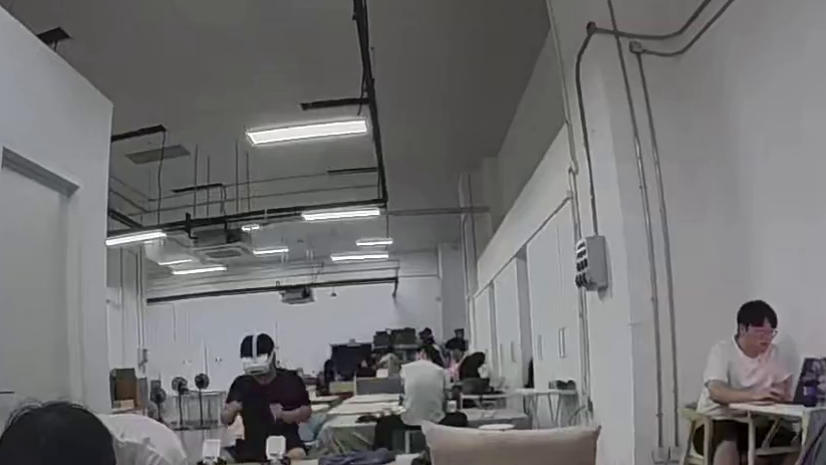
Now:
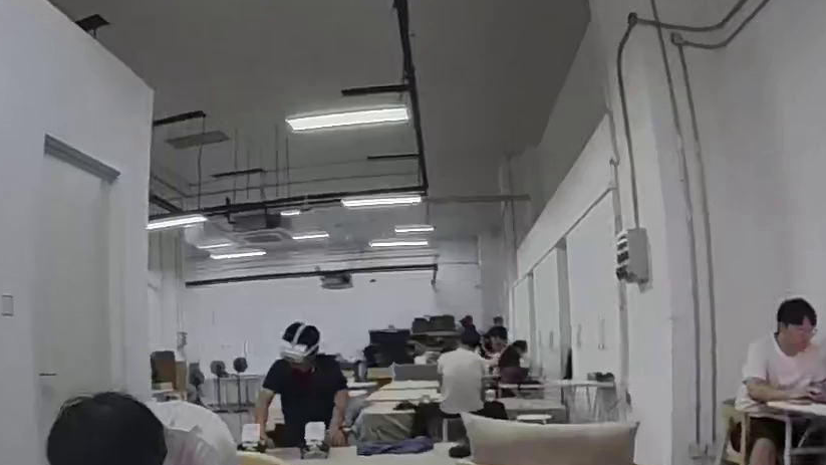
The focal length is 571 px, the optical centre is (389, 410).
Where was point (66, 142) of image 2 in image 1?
[24, 155]
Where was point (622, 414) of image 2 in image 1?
[585, 419]
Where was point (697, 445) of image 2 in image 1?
[659, 450]
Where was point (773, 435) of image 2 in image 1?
[736, 437]
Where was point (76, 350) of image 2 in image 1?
[34, 366]
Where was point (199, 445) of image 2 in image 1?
[149, 457]
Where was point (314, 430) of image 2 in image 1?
[275, 444]
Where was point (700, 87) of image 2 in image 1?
[658, 95]
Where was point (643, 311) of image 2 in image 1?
[603, 319]
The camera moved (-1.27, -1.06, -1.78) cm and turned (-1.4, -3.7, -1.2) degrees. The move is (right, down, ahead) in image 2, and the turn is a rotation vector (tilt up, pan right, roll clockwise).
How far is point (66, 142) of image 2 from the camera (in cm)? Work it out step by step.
In image 1: (24, 155)
Lens distortion: too large to triangulate
Depth: about 263.2 cm
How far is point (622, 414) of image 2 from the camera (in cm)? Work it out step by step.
In image 1: (585, 419)
Lens distortion: too large to triangulate
Depth: about 439.0 cm
